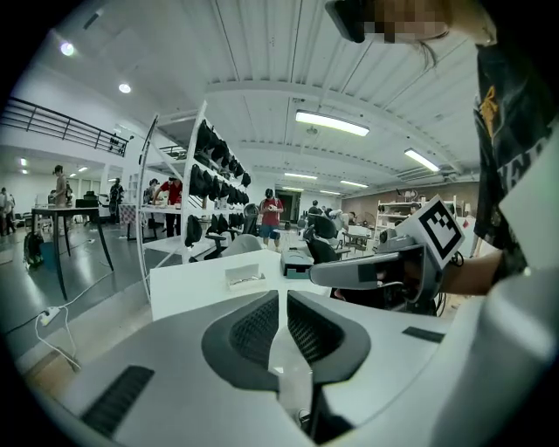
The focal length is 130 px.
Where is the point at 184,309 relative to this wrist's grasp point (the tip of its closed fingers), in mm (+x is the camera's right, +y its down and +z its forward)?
(-315, 214, 207)

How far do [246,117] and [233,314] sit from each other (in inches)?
125.94

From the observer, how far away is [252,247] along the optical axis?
4.899 ft

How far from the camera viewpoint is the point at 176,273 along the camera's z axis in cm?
51.2

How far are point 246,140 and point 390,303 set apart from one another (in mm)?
4085

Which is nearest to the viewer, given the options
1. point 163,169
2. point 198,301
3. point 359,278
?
point 359,278

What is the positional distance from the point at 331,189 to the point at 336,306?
202.48 inches

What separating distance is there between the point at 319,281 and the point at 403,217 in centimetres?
519.3

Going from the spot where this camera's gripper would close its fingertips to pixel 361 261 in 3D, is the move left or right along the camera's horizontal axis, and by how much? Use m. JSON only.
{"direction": "right", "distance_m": 0.077}

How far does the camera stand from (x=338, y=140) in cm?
267.5

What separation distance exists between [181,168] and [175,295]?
1.160 meters

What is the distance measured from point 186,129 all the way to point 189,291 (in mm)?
1545

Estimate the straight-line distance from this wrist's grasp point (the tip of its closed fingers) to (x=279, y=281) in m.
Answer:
0.530

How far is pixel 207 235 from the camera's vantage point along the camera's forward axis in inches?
54.41

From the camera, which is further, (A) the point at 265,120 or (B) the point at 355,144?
(B) the point at 355,144

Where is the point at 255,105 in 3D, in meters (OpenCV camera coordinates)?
(-0.477, -2.152, 1.854)

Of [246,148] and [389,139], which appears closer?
[389,139]

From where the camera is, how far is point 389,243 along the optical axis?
5.99 inches

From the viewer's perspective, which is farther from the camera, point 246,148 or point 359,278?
point 246,148

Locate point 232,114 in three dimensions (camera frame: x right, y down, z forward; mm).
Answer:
(-993, -2226, 2106)

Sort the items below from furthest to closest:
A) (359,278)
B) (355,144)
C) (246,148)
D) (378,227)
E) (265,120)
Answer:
(378,227) → (246,148) → (355,144) → (265,120) → (359,278)

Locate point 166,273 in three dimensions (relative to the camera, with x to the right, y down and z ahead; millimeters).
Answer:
(-547, 231, 484)

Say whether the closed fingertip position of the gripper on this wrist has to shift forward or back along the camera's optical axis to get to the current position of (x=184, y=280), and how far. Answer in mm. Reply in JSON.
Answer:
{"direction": "forward", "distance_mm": 366}

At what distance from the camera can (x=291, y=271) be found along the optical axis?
62.3 cm

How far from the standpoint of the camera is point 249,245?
1.500 meters

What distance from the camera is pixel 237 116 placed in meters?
2.176

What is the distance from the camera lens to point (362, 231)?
3.601 meters
